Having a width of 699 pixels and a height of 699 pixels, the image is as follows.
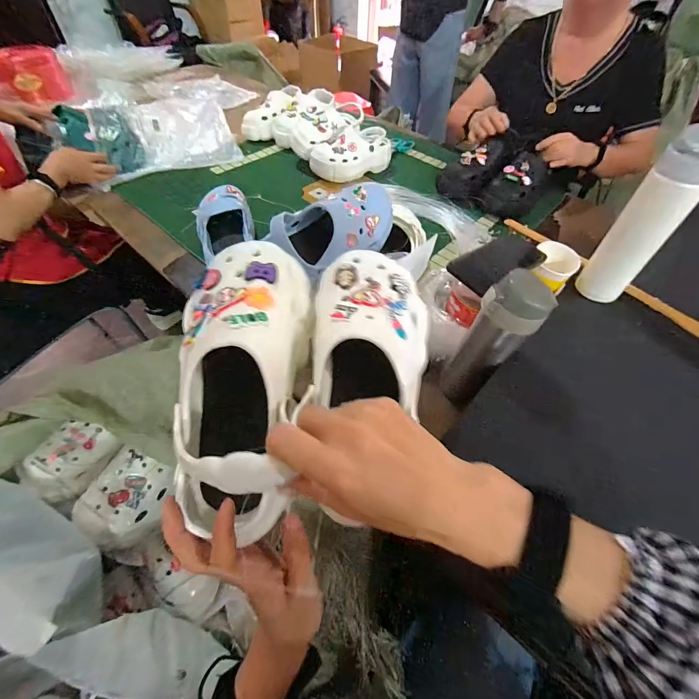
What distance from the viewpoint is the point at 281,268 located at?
30.5 cm

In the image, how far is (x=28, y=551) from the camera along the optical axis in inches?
16.79

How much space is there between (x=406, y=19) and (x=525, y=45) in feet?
3.36

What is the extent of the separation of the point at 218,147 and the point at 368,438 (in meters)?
1.07

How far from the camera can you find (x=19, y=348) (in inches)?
32.67

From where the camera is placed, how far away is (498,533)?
0.617 ft

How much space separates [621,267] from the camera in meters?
0.48

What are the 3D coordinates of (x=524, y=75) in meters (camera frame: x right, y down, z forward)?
(0.506, -0.794, 0.969)

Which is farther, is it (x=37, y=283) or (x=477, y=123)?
(x=477, y=123)

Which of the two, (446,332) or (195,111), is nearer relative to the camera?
(446,332)

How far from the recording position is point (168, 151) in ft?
3.04

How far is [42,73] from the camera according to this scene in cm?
107.3

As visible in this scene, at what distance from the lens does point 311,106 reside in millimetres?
1003

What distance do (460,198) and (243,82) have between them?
4.545 feet

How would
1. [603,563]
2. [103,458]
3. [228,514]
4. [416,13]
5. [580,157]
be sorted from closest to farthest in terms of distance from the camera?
[603,563], [228,514], [103,458], [580,157], [416,13]

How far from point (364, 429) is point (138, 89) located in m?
1.57

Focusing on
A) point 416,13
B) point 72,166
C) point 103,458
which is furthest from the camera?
point 416,13

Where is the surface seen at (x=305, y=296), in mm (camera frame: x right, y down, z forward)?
(-44, -52, 333)

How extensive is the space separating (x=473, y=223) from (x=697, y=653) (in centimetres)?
82.3

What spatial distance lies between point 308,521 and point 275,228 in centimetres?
40.0

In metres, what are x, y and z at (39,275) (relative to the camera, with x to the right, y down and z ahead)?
(-0.708, -0.168, 0.763)

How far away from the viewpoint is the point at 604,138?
2.998 feet

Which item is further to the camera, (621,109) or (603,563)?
(621,109)
